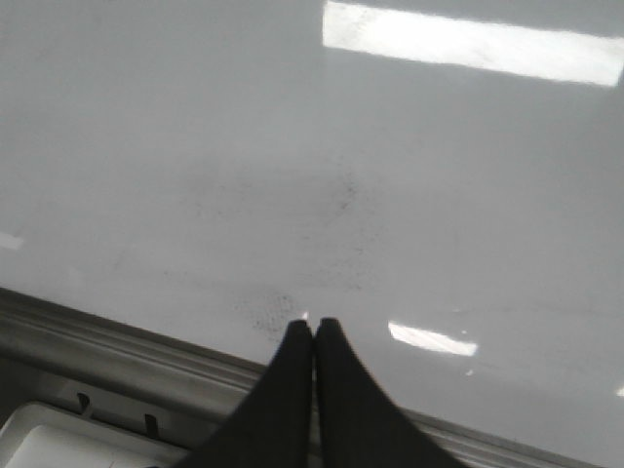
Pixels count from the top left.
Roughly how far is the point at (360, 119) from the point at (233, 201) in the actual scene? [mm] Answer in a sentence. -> The point at (360, 119) and the point at (233, 201) are 51 mm apart.
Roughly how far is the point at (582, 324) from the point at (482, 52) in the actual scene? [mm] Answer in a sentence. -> The point at (582, 324) and the point at (482, 52) are 92 mm apart.
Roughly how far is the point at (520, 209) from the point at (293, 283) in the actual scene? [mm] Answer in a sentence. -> The point at (520, 209) and the point at (293, 283) are 76 mm apart.
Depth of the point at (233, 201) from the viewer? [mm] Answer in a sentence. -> In this image, the depth of the point at (233, 201) is roughly 161 mm.
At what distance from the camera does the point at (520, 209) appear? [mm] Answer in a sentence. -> The estimated depth of the point at (520, 209) from the camera is 152 mm.
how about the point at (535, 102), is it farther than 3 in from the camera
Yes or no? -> yes
